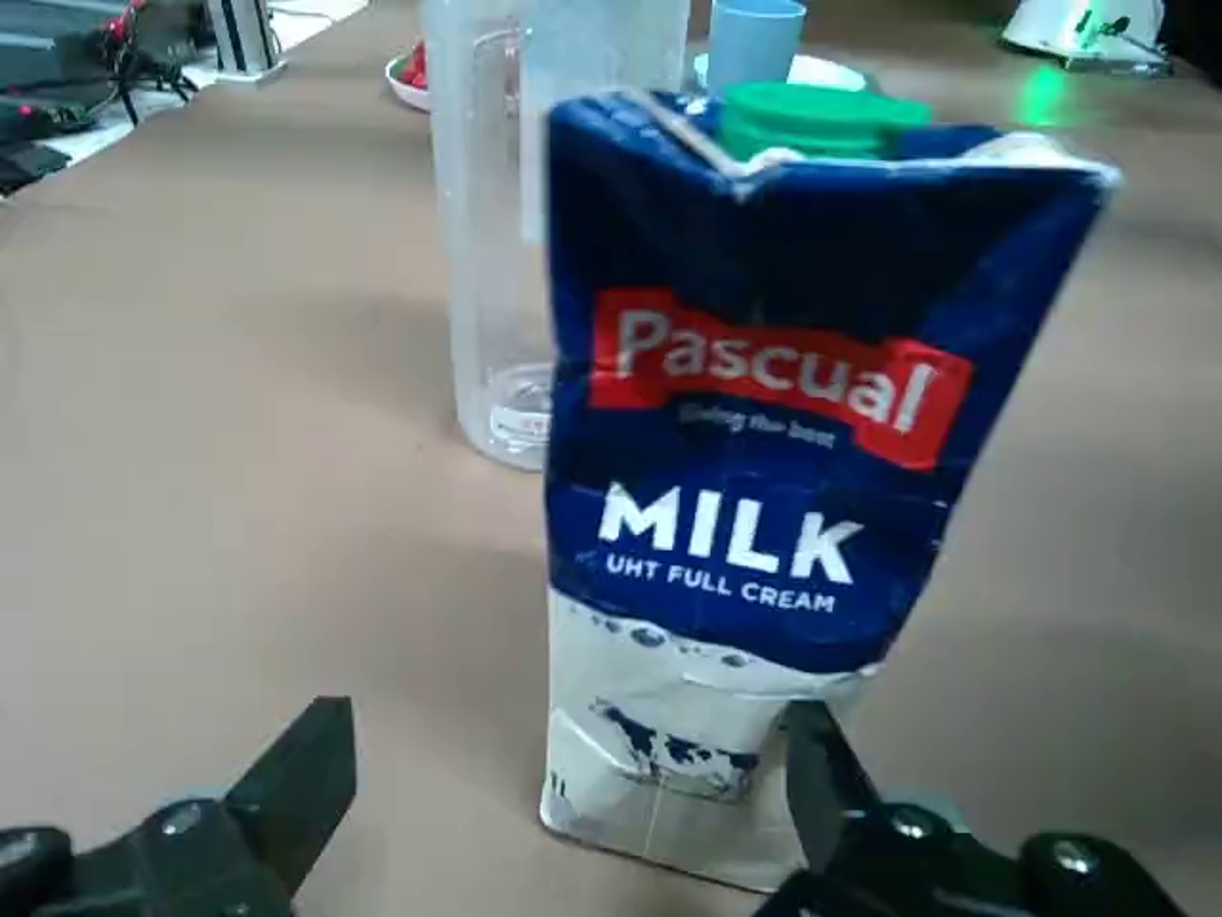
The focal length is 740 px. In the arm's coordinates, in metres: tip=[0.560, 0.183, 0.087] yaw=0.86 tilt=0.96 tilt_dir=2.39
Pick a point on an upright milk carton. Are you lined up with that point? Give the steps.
Upright milk carton: at (745, 476)
Spot straight below the gripper: (572, 814)
Error right in the picture ~ 0.026 m
Error up in the picture ~ 0.009 m
Picture right, in the arm's axes = (cos(yaw), sin(yaw)) = (cos(0.86), sin(0.86)) = (0.652, 0.758)
Picture up, in the arm's axes = (-sin(yaw), cos(yaw)) = (-0.758, 0.652)
Move = error right * picture right + error up * picture up = 0.026 * (0.652, 0.758) + 0.009 * (-0.758, 0.652) = (0.010, 0.026) m
New position = tip + move = (0.560, 0.183) + (0.010, 0.026) = (0.570, 0.209) m
Length of the move = sqrt(0.010**2 + 0.026**2) = 0.028 m
Lined up (within 0.02 m)? 0.028 >= 0.02, so no
